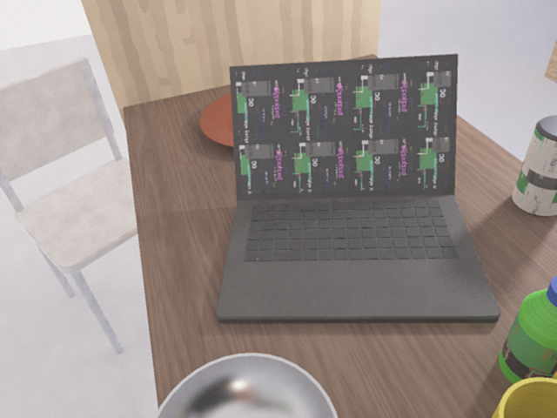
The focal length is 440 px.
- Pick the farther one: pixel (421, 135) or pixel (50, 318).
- Pixel (50, 318)
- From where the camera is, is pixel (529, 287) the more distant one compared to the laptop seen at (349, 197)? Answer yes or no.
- No
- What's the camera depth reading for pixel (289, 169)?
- 64.2 cm
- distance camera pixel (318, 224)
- 60.3 cm
